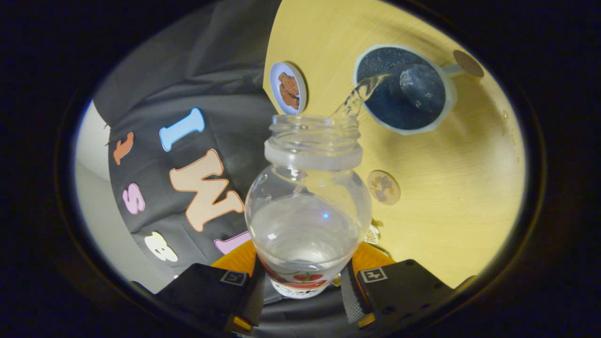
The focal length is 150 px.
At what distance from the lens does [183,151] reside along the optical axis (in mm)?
588

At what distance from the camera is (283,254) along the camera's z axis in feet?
0.217

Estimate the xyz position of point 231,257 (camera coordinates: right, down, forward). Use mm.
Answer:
(-52, 67, 87)

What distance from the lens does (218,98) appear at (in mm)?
630

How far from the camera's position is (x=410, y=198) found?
9.00 inches

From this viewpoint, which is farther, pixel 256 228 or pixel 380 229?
pixel 380 229

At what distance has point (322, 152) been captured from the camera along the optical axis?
62mm

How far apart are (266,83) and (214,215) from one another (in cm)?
70.2

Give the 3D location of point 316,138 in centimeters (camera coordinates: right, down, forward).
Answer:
(0.5, -1.7, 6.1)

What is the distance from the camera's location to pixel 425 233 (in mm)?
218

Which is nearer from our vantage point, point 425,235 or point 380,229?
point 425,235

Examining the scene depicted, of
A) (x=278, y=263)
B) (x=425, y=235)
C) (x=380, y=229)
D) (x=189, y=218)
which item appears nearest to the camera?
(x=278, y=263)

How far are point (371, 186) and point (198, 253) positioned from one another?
0.861m

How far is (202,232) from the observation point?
0.576 meters

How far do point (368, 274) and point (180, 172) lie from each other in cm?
81.9

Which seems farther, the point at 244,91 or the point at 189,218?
the point at 244,91

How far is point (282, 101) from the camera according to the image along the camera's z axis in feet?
1.490

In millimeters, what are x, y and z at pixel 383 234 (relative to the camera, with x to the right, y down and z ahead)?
(219, 187, 354)

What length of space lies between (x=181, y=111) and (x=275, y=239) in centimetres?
95.9

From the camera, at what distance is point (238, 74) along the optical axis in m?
0.645

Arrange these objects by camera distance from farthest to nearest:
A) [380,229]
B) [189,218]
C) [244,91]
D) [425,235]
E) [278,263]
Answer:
1. [244,91]
2. [189,218]
3. [380,229]
4. [425,235]
5. [278,263]

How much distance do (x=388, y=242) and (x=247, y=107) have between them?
86.1 cm

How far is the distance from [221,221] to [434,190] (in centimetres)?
75.9
